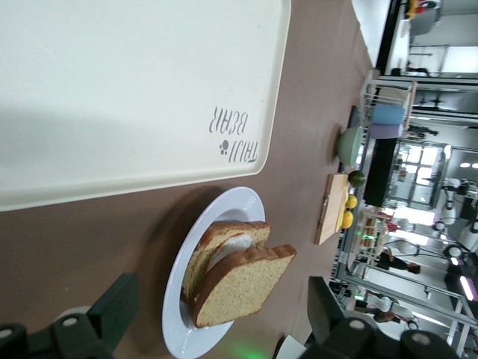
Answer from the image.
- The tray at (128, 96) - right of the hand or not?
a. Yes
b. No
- b
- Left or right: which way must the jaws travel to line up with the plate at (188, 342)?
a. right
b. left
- b
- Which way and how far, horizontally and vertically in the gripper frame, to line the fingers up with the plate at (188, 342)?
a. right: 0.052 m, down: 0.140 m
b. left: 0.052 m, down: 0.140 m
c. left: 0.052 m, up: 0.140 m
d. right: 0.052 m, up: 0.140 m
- b
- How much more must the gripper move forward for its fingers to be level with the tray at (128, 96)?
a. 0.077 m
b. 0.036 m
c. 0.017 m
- a
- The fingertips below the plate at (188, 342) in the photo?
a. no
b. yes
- a
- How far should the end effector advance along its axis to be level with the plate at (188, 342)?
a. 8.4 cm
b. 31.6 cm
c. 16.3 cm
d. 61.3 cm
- c
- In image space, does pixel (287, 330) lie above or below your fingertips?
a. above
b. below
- b
